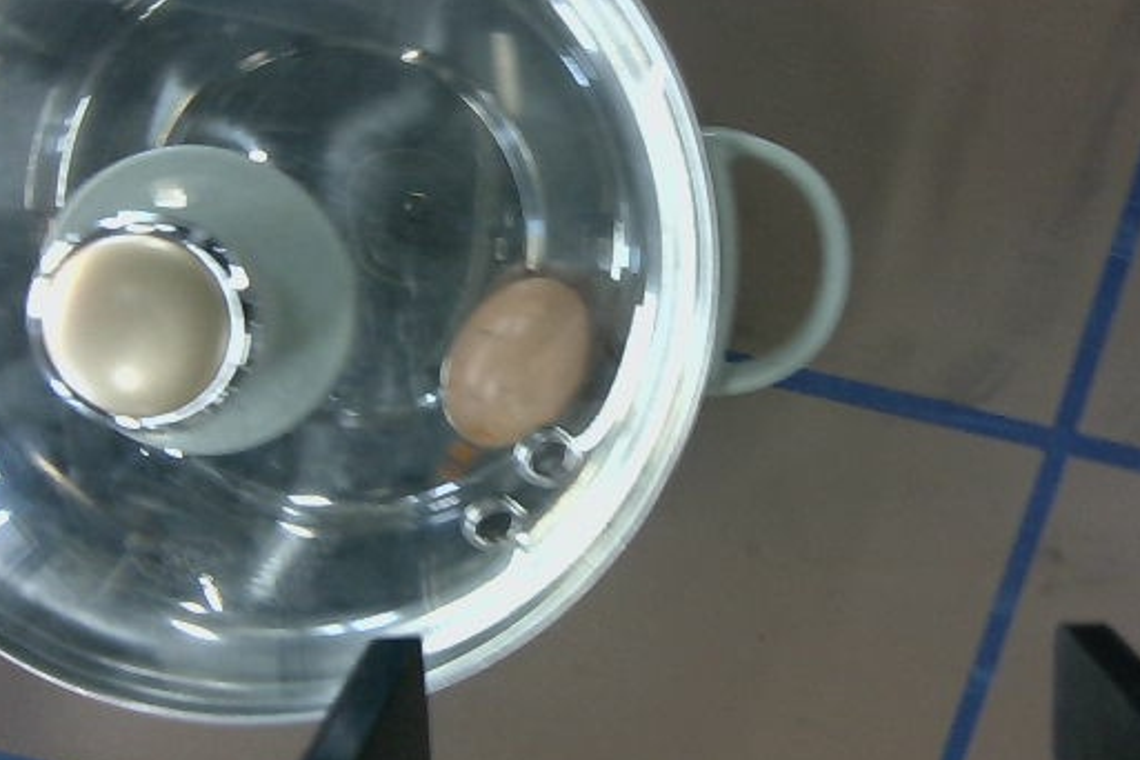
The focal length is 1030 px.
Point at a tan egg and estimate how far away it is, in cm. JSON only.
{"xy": [518, 361], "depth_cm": 29.7}
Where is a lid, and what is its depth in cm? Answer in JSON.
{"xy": [330, 261], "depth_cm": 22.9}
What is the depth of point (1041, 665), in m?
0.411
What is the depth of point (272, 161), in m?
0.331
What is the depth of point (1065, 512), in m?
0.402
